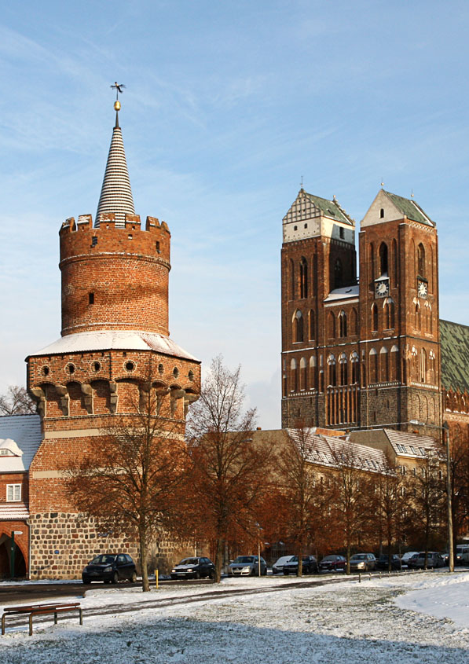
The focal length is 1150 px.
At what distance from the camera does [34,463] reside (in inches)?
2414

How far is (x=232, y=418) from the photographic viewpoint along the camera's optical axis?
51087 mm

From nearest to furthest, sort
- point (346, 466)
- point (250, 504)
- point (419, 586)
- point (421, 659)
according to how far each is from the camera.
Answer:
point (421, 659)
point (419, 586)
point (250, 504)
point (346, 466)

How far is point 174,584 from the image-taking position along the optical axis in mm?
49230

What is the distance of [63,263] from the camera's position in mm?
63363

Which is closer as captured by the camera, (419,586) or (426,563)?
(419,586)

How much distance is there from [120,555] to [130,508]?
4.90 meters

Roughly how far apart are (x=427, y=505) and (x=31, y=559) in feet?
85.7

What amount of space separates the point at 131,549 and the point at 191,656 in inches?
1369

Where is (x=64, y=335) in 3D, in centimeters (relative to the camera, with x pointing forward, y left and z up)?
(6304, 929, -21)

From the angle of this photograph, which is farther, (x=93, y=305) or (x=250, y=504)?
(x=93, y=305)

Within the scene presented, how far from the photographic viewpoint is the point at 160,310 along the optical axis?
63.2 metres

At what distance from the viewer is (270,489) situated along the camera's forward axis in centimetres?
6113

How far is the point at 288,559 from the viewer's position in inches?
2518

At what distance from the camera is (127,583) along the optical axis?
49.9m

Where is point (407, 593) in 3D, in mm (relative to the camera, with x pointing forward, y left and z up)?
(38560, -5791, -8765)

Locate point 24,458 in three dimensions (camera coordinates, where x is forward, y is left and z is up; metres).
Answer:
(63.61, 11.57, -6.98)

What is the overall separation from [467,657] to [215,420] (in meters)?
27.6

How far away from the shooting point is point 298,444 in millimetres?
72623

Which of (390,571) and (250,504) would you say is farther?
(390,571)

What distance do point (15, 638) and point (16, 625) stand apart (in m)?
3.13

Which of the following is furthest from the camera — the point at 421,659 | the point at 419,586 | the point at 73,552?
the point at 73,552

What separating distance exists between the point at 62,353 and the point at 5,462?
7640mm
